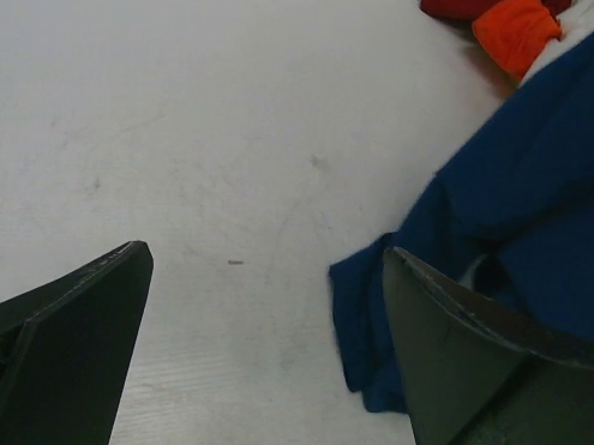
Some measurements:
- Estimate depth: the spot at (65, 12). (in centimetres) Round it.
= 43
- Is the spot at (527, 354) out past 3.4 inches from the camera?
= nope
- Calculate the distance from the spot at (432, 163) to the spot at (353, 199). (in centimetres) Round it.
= 11
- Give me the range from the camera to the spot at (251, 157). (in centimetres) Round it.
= 42
